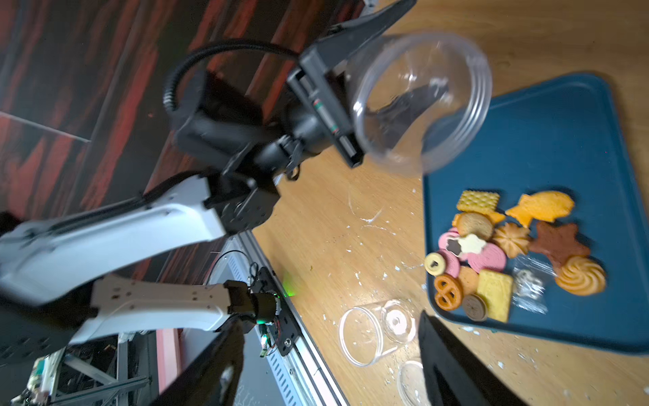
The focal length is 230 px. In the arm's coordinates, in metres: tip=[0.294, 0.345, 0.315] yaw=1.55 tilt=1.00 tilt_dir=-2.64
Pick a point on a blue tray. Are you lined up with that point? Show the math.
Blue tray: at (548, 142)
Spot straight below the gripper: (459, 304)
Gap right in the picture ≈ 0.137 m
Gap up in the picture ≈ 0.190 m
Picture right, in the arm's axes = (cos(yaw), sin(yaw)) = (cos(1.55), sin(1.55)) = (0.021, 1.000)
Picture up, in the arm's axes = (-sin(yaw), cos(yaw)) = (-1.000, 0.021)
Move = gap right · picture right + gap up · picture up = 0.137 · (0.021, 1.000) + 0.190 · (-1.000, 0.021) = (-0.187, 0.141) m
Goal = tip + move = (0.294, 0.345) + (-0.187, 0.141) = (0.107, 0.486) m
Length of the move = √((-0.187)² + 0.141²) = 0.234 m
Lined up (within 0.02 m)? 0.234 ≥ 0.02, so no
